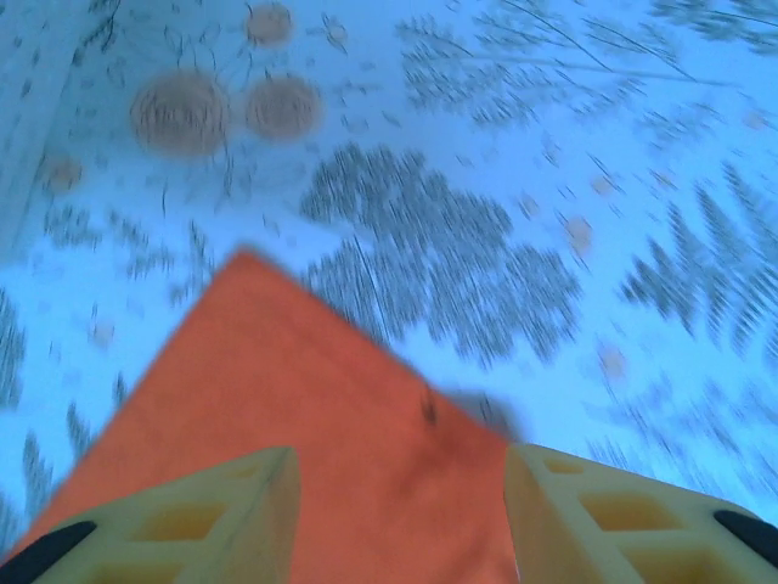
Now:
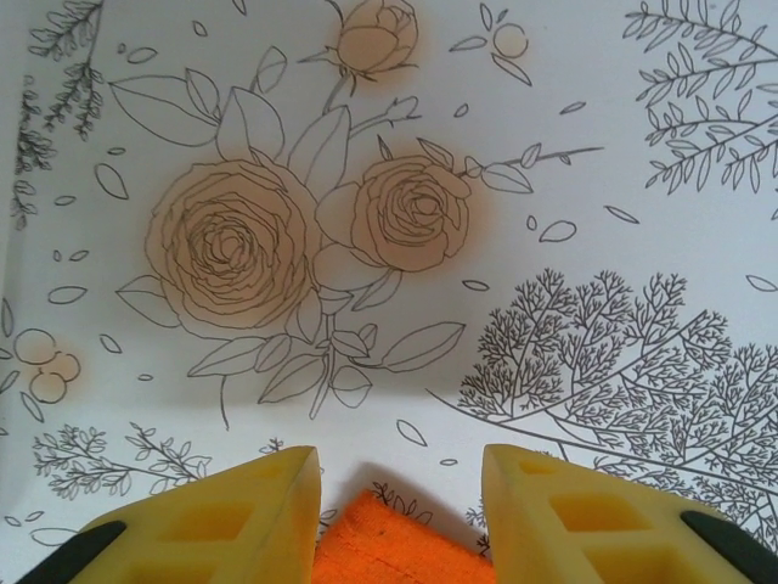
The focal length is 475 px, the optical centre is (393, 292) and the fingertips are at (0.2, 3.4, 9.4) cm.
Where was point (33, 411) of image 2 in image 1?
[47, 195]
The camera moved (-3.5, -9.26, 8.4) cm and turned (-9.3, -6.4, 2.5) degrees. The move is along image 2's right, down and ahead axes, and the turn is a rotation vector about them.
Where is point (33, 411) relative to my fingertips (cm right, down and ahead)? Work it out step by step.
Match in image 1: (47, 195)
Lens distortion: small
Corrected for the turn = (47, 195) rotated by (9.3, 6.4, -2.5) degrees = (105, 135)
Shift in y = 135 - 411 = -276 px
Pixels from centre = 135 - 292 = -157 px
Depth = (focal length · move down - pixels from centre · move ahead) / shift = (475 · (-9.26) - (-157) · 8.4) / (-276) = (-4398.5 - (-1318.8)) / (-276) = -3079.7 / (-276) = 11.2 cm
Right of the camera = (x - centre x) · depth / focal length = (33 - 393) · 11.2 / 475 = -8.5 cm
Down from the camera = (y - centre y) · depth / focal length = (411 - 292) · 11.2 / 475 = 2.8 cm
Offset = (right, down, depth) - fingertips = (-8.5, 2.8, 11.2) - (0.2, 3.4, 9.4) = (-8.7, -0.6, 1.8) cm
Between the fingers? no
